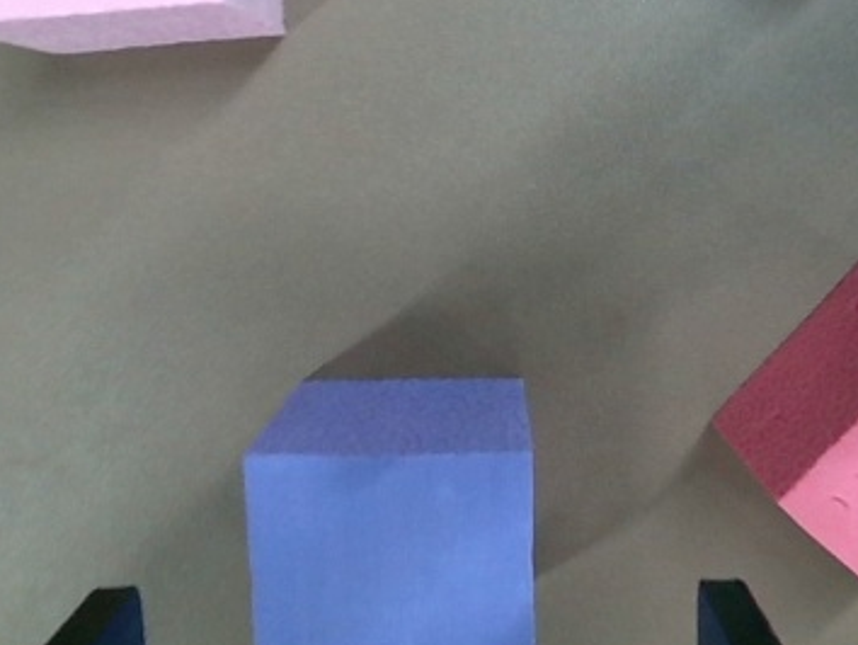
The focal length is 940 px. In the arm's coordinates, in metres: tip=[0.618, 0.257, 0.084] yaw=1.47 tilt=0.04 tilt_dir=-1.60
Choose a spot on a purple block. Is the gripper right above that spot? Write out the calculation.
Purple block: at (389, 486)
Going straight down, the gripper lands at: (435, 528)
Error right in the image ≈ -0.010 m
Error up in the image ≈ 0.009 m
Image right, in the arm's axes = (cos(yaw), sin(yaw)) = (cos(1.47), sin(1.47)) = (0.101, 0.995)
Image up, in the arm's axes = (-sin(yaw), cos(yaw)) = (-0.995, 0.101)
Move = error right × image right + error up × image up = -0.010 × (0.101, 0.995) + 0.009 × (-0.995, 0.101) = (-0.010, -0.009) m
New position = tip + move = (0.618, 0.257) + (-0.010, -0.009) = (0.608, 0.248) m
Length of the move = √((-0.010)² + (-0.009)²) = 0.013 m
Lined up (within 0.02 m)? 0.013 < 0.02, so yes
